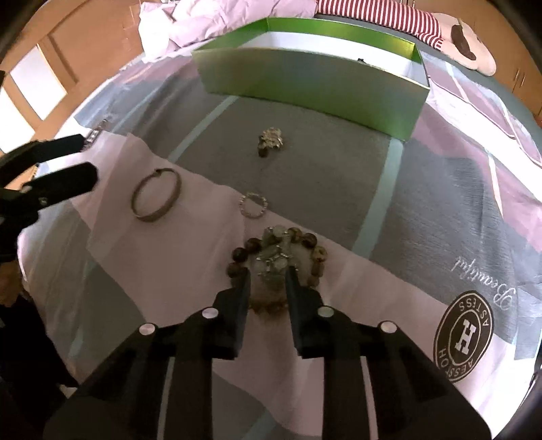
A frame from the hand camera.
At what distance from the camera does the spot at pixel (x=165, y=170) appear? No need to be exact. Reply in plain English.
Around 0.19 meters.
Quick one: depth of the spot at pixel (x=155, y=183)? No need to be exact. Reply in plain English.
I'd estimate 0.19 meters.
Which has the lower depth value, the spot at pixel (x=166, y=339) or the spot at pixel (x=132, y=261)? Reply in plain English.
I'd say the spot at pixel (x=166, y=339).
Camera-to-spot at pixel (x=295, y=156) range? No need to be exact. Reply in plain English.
Somewhere near 0.18 meters.
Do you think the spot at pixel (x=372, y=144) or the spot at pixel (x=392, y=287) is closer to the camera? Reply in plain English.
the spot at pixel (x=392, y=287)
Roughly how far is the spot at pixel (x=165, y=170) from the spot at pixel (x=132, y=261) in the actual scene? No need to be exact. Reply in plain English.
I get 0.10 meters.
